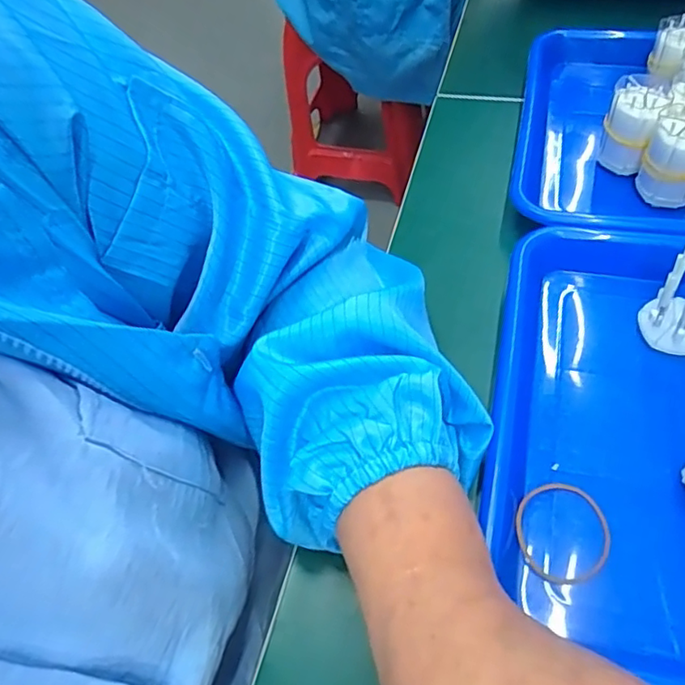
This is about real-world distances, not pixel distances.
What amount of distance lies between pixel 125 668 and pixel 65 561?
0.06 meters

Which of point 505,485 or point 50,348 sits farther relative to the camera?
point 505,485

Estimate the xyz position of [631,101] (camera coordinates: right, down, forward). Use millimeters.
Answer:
(199, -166, 358)

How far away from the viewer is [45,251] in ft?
0.67

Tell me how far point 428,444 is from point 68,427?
133 mm

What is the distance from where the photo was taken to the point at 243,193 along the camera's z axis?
28.9 cm

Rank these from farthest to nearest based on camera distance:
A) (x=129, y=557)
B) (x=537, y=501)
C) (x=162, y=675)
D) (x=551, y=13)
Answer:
(x=551, y=13) > (x=537, y=501) > (x=162, y=675) > (x=129, y=557)

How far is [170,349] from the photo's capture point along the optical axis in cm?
23.1

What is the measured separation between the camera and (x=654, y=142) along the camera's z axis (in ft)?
1.14

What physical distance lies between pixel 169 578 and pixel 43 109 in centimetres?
16.3

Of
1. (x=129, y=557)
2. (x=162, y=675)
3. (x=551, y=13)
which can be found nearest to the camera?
(x=129, y=557)

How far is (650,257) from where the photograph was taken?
1.114ft

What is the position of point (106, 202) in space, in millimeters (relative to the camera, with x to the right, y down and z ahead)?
(-85, -54, 224)

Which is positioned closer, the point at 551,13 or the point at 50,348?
the point at 50,348

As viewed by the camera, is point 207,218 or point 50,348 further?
point 207,218

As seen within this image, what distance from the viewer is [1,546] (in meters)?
0.18

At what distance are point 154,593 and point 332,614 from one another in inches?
4.54

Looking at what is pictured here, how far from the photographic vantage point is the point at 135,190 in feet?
0.75

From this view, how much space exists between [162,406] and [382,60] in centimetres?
109.5

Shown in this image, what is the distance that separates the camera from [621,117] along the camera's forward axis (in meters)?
0.37

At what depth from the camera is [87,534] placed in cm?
20.1

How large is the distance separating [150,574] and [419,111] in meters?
1.47

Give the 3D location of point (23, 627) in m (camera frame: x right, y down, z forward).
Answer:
(-0.092, 0.082, 0.198)
